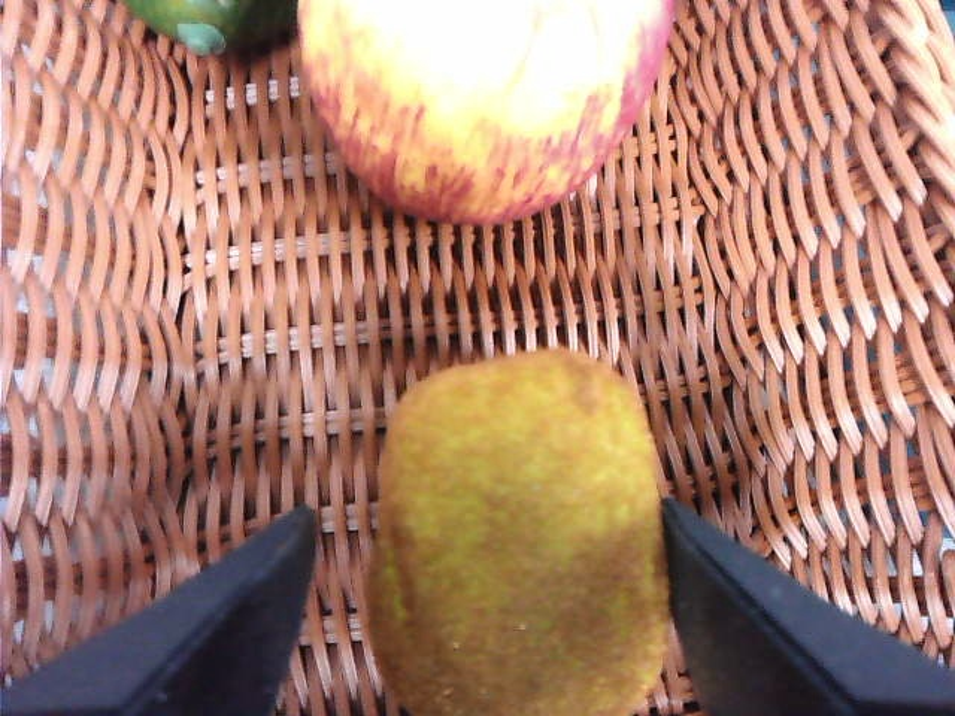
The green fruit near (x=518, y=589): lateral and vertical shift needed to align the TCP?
To line the gripper up with the green fruit near (x=518, y=589), it should move 0.4 centimeters right and 0.0 centimeters down.
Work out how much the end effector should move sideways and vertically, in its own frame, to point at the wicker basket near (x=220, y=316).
The alignment correction needed for the wicker basket near (x=220, y=316) in gripper coordinates is 6.4 centimeters left and 2.4 centimeters up.
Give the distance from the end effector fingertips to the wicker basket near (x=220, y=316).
Straight-line range from the fingertips to the wicker basket near (x=220, y=316): 8.4 centimeters.
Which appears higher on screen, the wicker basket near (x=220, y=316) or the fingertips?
The wicker basket near (x=220, y=316) is higher in the shot.
